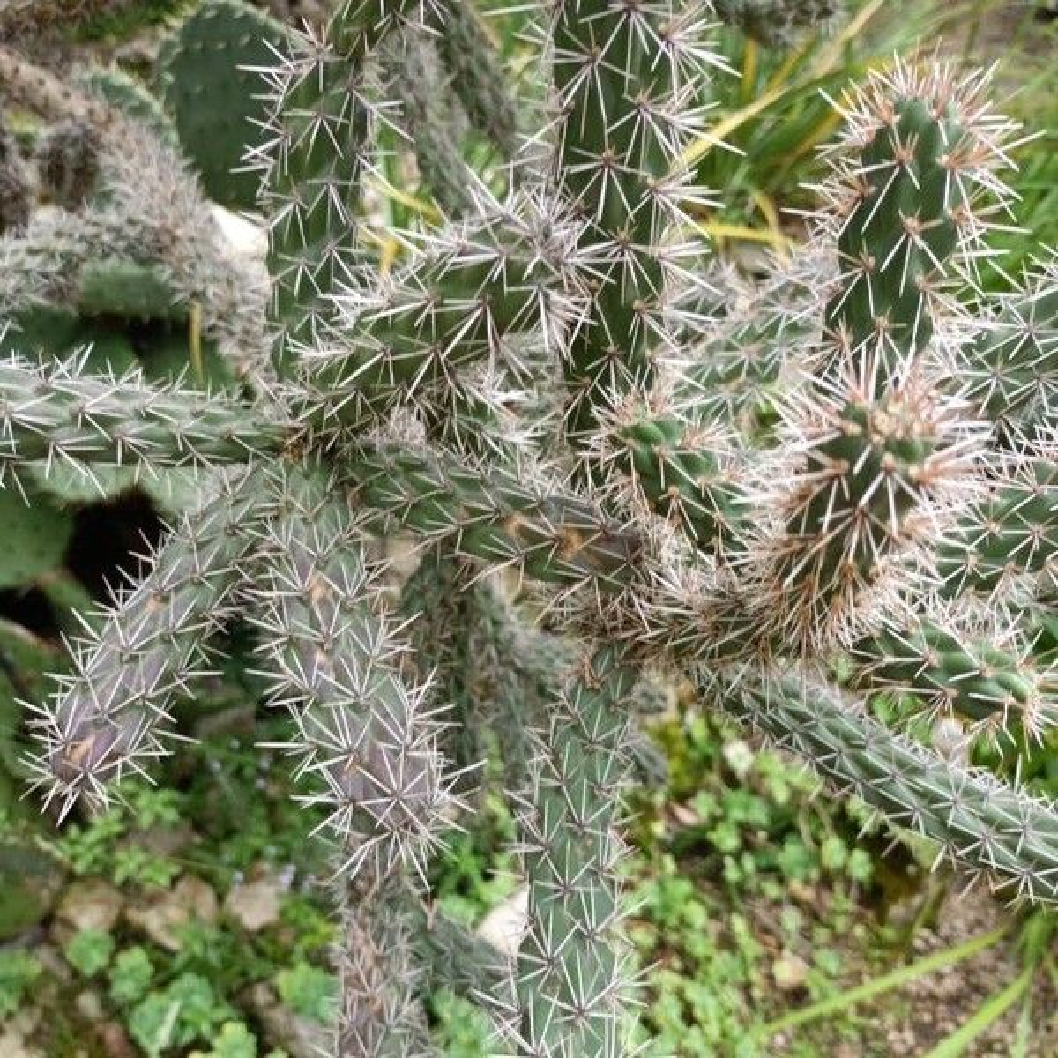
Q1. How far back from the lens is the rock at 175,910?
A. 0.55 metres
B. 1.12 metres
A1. B.

